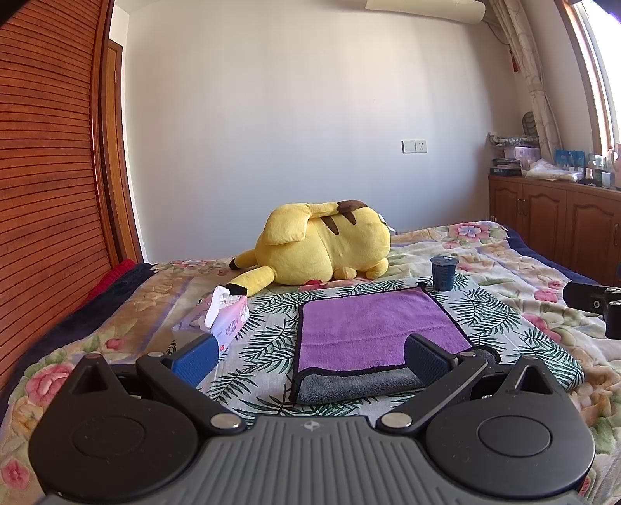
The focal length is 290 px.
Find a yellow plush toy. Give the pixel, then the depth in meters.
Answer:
(322, 245), 0.778 meters

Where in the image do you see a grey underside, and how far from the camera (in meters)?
(349,385), 0.347 meters

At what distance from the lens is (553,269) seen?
0.65 meters

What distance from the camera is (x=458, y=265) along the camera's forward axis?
792mm

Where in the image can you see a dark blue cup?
[442, 274]

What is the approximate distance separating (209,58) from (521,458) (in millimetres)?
2091

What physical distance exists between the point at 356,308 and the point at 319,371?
0.23 metres

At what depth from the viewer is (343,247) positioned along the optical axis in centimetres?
78.3

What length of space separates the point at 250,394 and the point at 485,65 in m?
2.39

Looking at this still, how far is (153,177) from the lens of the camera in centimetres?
164.9

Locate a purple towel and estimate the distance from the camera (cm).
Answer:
[372,330], 48.4 cm

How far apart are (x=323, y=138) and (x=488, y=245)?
1.17 meters

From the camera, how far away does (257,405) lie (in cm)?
34.1

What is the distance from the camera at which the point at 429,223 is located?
181.2 cm

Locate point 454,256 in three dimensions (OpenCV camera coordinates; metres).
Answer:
(0.458, -0.043, 0.862)

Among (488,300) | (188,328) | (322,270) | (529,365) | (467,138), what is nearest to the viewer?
(529,365)

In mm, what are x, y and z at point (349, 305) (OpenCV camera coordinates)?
(74, 74, 592)

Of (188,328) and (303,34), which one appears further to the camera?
(303,34)

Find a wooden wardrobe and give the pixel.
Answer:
[46, 175]

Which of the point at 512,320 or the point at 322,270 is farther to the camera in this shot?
the point at 322,270

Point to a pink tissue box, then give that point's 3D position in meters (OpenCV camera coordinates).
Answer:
[225, 323], at (-0.151, 0.092, 0.476)

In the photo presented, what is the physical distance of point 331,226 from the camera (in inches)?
31.31

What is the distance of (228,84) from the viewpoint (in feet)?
4.89
